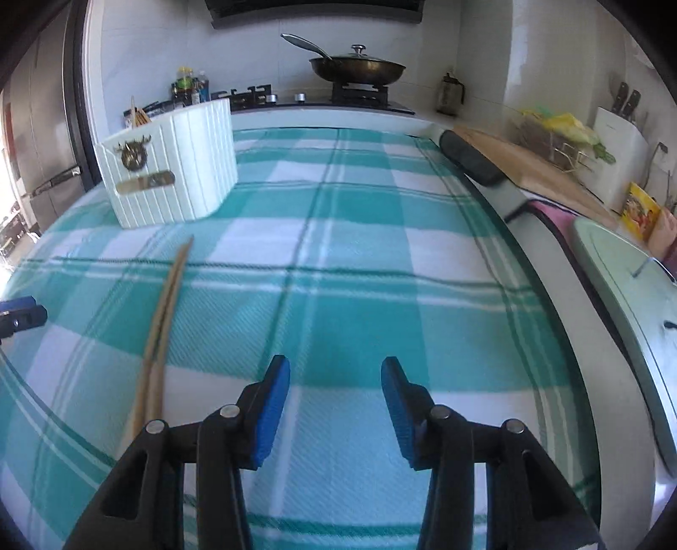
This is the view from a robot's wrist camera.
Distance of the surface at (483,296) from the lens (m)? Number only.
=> 0.186
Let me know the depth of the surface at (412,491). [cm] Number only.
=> 9.7
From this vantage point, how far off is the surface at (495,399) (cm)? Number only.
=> 12.8
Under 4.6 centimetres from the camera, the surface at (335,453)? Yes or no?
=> no
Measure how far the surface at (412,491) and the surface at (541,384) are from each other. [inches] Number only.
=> 4.5
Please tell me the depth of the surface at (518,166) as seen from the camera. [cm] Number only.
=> 23.1
